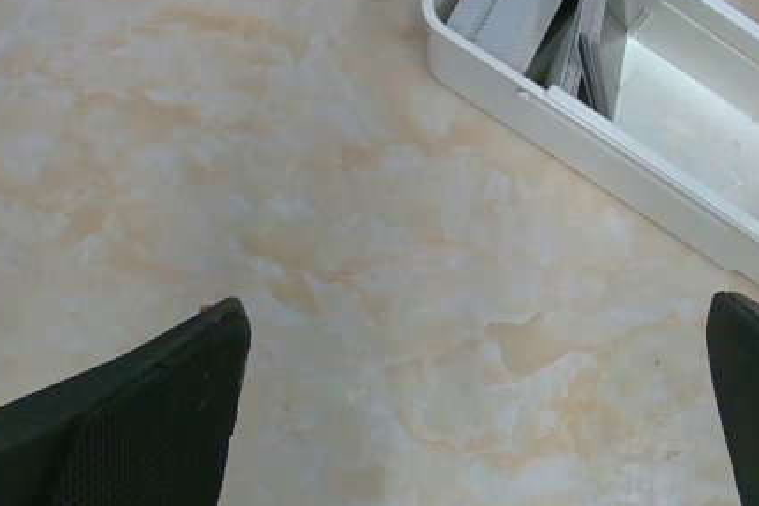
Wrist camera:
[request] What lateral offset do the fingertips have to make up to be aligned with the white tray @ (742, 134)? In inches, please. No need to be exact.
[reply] 6 in right.
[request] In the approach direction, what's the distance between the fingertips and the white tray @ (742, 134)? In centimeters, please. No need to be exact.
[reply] Around 22 cm.
